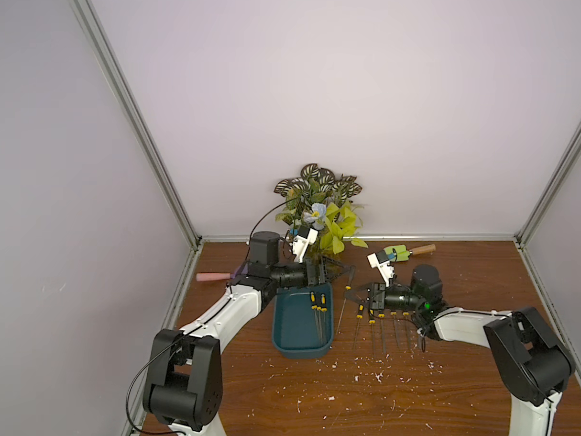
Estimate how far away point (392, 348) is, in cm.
97.3
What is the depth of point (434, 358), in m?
0.949
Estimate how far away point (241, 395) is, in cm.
89.1
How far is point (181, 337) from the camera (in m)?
0.511
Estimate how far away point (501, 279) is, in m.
1.133
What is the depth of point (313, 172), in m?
1.027
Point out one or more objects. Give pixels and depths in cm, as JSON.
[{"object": "teal plastic storage box", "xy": [300, 332], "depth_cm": 99.8}]
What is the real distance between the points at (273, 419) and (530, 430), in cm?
55.8
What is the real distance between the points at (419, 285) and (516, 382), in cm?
28.0
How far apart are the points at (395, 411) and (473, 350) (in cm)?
29.3
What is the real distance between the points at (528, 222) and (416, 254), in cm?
41.0
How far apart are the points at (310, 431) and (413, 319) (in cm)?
36.5
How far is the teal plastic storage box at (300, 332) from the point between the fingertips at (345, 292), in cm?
22.9
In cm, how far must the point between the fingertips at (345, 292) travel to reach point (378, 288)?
8.3
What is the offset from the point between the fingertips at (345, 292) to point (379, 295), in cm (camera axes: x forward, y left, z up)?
-5.8, -7.6, -0.3
